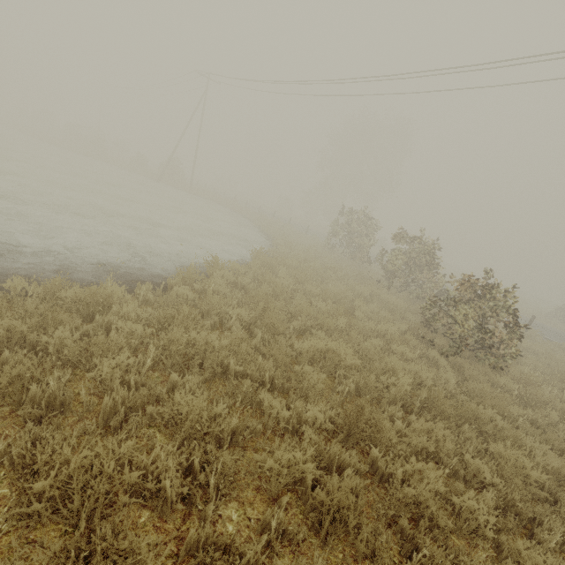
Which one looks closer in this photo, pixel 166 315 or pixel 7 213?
pixel 166 315

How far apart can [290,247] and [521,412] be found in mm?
11970

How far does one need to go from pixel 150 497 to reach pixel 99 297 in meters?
3.22

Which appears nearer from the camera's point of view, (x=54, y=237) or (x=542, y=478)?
(x=542, y=478)

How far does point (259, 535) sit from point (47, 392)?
8.33ft

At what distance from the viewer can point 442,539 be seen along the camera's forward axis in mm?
3135

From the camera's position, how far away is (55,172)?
18.2m

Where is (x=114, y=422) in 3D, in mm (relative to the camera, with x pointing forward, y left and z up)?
(2900, 1727, -1437)

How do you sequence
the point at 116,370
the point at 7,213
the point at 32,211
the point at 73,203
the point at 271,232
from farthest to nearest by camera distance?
the point at 271,232
the point at 73,203
the point at 32,211
the point at 7,213
the point at 116,370

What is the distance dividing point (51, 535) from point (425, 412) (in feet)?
17.5

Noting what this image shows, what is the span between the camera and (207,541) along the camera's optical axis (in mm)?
2318

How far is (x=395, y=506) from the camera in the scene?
10.3 ft

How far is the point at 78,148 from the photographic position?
34.9 meters

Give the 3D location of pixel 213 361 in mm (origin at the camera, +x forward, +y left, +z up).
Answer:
(4234, 1039, -1184)

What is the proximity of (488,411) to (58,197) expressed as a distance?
16.7 meters

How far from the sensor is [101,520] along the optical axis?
2279 mm

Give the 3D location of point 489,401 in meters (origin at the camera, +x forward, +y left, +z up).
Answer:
(5.50, -4.03, -2.31)

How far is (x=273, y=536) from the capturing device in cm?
249

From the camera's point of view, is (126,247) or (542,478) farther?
(126,247)

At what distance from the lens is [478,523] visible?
3.22 metres

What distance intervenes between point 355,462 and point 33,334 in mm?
4352

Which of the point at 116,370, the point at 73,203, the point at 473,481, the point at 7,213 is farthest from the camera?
the point at 73,203
